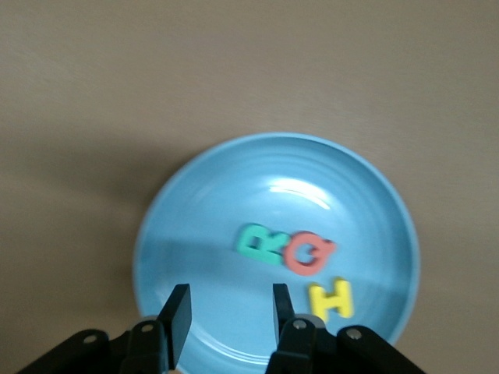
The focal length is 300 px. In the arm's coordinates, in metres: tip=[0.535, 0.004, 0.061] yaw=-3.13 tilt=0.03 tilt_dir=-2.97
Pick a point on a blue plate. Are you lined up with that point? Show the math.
Blue plate: at (203, 211)
Where the gripper would land: (233, 259)
Offset right in the image ≈ -0.021 m
Offset up in the image ≈ 0.037 m
Image right, in the arm's axes = (cos(yaw), sin(yaw)) = (cos(-3.13), sin(-3.13)) = (-1.000, -0.012)
Image up, in the arm's axes = (-sin(yaw), cos(yaw)) = (0.012, -1.000)
Move = offset right · image right + offset up · image up = -0.021 · (-1.000, -0.012) + 0.037 · (0.012, -1.000) = (0.021, -0.037) m
Goal = tip + move = (0.535, 0.004) + (0.021, -0.037) = (0.556, -0.033) m
Length of the move = √(0.021² + (-0.037)²) = 0.043 m
Lined up (within 0.02 m)? 0.043 ≥ 0.02, so no
